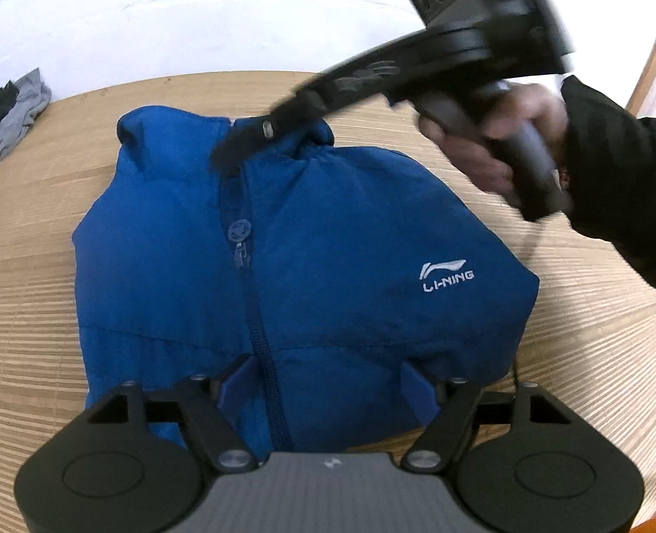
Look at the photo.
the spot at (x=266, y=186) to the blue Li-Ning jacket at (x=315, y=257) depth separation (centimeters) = 3.2
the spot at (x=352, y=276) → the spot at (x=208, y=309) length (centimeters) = 8.7
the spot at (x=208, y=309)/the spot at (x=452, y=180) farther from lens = spot at (x=452, y=180)
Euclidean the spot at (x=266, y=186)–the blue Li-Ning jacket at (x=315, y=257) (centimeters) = 7.1
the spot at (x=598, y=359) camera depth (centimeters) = 24.6
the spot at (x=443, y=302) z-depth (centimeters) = 17.6
